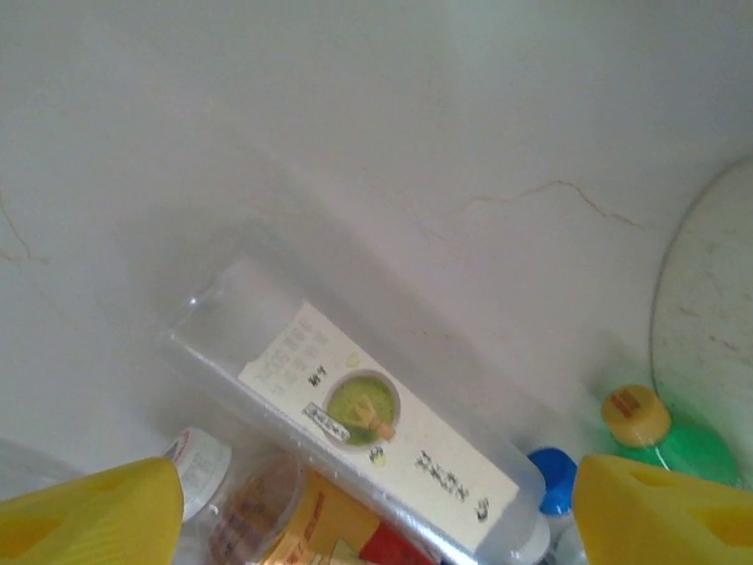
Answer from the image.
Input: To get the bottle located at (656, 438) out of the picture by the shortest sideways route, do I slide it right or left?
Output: right
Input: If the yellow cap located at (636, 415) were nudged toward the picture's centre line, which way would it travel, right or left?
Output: left
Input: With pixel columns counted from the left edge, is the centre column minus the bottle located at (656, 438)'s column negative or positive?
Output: negative
